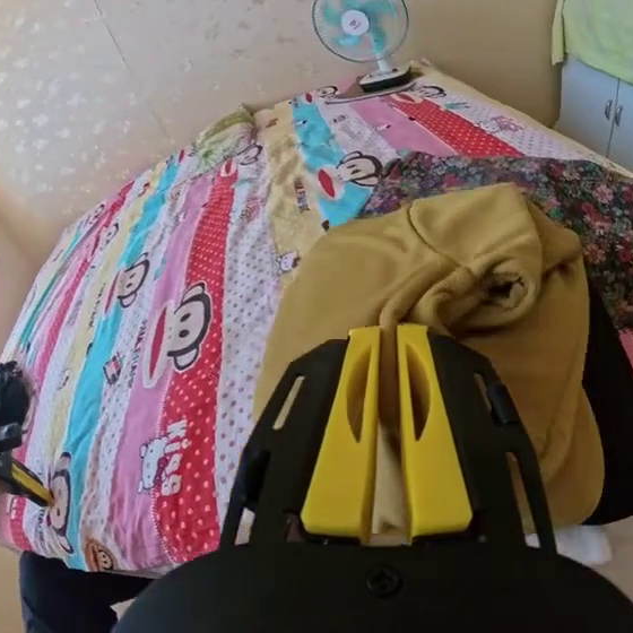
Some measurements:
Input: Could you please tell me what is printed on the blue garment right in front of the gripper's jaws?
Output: That garment is mustard yellow, not blue.
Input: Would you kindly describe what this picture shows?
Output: A black and yellow gripper is held over a mustard-coloured garment on a bed with a colourful striped cartoon-monkey cover, with a dark floral cloth beside it and a small fan at the far end.
Input: How far does the spot at pixel (462,61) lie from the point of view of this shot?
Output: 127.7 centimeters.
Input: Checking: how far is the grey cabinet at (632,121) from my camera right now?
Output: 84.1 centimeters.
Input: Find out if the dark floral garment at (632,236) is farther than 15 centimeters from the camera
Output: Yes.
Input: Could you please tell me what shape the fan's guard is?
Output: The fan's guard is round.
